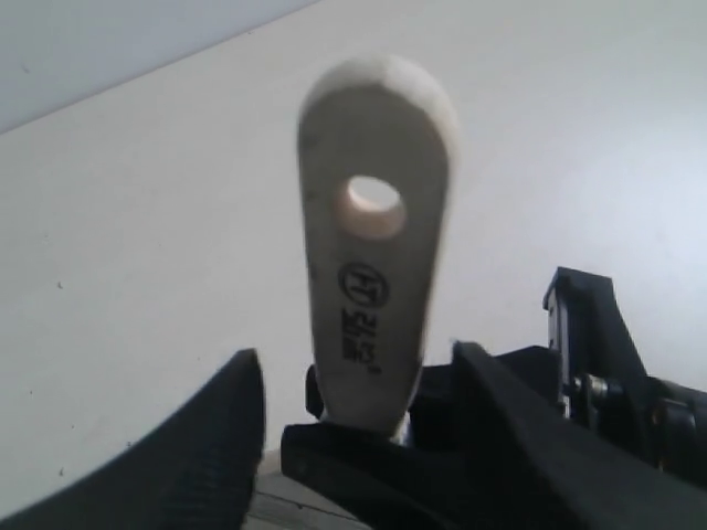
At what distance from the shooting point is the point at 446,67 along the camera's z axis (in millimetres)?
458

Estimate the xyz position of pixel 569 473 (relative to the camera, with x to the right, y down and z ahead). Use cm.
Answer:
(2.8, 2.9, 6.9)

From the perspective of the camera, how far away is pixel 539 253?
40.5cm

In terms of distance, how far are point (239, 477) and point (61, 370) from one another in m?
0.272

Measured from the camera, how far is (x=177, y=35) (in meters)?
0.396

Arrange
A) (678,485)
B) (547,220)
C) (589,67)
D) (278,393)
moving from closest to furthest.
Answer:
(678,485), (278,393), (547,220), (589,67)

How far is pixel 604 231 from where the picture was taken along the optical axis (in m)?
0.422

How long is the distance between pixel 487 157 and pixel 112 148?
27.8 cm

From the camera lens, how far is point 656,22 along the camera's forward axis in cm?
51.8

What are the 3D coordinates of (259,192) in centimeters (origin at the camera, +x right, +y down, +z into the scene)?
(-6.6, -3.4, 38.7)

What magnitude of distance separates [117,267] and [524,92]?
346 mm

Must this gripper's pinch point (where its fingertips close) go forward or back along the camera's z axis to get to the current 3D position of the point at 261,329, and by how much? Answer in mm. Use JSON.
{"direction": "forward", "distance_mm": 231}

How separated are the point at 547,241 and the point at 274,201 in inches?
8.09

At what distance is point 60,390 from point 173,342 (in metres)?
0.067

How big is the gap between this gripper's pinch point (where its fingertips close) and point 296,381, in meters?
0.232

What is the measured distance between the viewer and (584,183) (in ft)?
1.430

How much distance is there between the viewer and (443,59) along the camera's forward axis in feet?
1.512

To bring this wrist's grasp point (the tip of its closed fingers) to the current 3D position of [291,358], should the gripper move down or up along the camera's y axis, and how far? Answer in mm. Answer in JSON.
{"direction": "down", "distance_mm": 43}

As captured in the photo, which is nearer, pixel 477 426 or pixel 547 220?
pixel 477 426

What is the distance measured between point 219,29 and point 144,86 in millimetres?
72

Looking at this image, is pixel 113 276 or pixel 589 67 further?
pixel 589 67

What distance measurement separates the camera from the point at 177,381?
0.331 m

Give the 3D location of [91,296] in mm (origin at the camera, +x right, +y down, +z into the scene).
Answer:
(-162, 35, 341)

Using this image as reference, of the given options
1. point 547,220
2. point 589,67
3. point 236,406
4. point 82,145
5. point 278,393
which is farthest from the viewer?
point 589,67

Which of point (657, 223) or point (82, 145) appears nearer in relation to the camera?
point (82, 145)

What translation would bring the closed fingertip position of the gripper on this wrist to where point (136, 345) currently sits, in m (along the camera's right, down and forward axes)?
(-0.133, 0.032, 0.215)

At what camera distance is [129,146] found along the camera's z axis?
0.383 m
